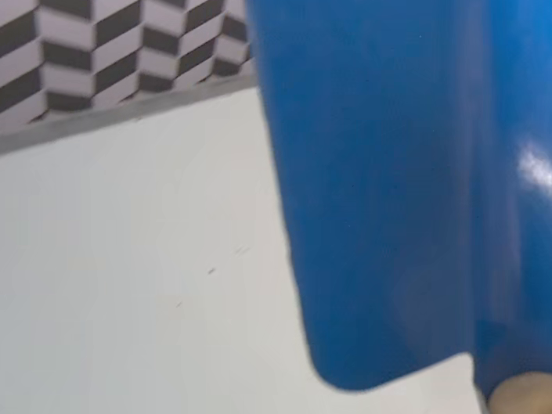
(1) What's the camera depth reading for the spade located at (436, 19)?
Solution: 8.0 centimetres
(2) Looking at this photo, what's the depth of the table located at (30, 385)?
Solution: 30.3 centimetres
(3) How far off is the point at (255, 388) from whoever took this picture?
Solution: 31.8 centimetres
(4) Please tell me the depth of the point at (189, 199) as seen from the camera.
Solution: 36.4 centimetres
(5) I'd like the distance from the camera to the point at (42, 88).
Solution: 38.5 centimetres
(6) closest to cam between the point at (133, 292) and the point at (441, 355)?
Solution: the point at (441, 355)
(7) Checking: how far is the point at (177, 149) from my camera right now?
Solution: 37.8 centimetres
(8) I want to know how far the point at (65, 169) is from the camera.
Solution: 35.7 centimetres
